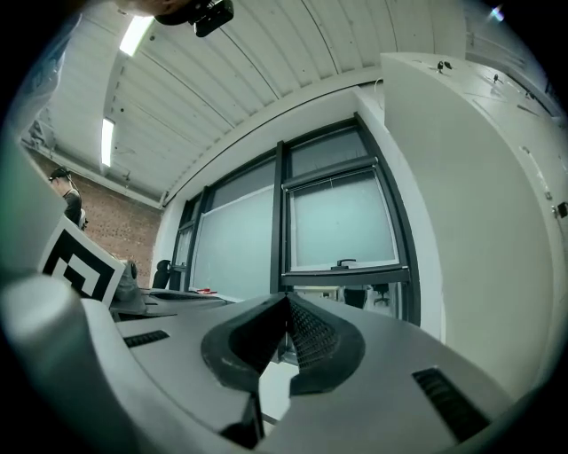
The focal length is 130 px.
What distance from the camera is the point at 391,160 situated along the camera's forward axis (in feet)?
2.25

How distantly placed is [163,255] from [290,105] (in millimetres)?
3239

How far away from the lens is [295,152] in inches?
59.74

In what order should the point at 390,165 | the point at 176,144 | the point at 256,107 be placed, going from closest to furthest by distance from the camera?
the point at 390,165, the point at 256,107, the point at 176,144

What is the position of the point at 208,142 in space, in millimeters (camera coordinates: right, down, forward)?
(-1229, -1339, 1715)

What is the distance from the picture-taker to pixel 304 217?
1.13 m

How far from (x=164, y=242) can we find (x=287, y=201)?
267.7 cm

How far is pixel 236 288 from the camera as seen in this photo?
124.1 centimetres

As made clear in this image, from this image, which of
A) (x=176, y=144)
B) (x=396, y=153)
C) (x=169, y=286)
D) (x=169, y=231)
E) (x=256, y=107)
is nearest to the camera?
(x=396, y=153)

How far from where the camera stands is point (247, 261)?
50.27 inches

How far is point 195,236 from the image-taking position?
6.340 feet

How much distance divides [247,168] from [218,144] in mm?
604

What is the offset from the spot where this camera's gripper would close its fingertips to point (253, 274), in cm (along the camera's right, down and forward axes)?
(-30.1, 38.6, 108.1)

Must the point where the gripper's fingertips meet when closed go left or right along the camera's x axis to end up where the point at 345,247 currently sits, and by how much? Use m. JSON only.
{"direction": "right", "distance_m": 0.424}

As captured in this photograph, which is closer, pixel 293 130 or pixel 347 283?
pixel 347 283

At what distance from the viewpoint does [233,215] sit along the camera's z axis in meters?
1.63

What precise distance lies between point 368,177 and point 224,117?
1.89m

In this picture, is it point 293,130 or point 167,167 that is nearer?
point 293,130

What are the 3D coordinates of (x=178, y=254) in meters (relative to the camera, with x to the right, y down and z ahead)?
(-2.132, 0.529, 2.206)

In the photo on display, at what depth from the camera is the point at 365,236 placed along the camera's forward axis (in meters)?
0.84

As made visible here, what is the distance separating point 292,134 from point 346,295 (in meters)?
1.74

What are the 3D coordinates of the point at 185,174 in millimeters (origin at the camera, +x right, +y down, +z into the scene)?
(-2060, -1083, 2231)

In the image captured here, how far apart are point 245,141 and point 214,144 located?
26.91 inches

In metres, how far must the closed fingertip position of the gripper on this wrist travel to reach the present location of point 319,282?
0.83

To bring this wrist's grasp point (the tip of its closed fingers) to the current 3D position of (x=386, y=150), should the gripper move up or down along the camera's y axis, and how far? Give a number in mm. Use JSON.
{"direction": "up", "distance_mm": 585}

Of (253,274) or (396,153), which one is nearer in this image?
(396,153)

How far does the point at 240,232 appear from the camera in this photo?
1453 mm
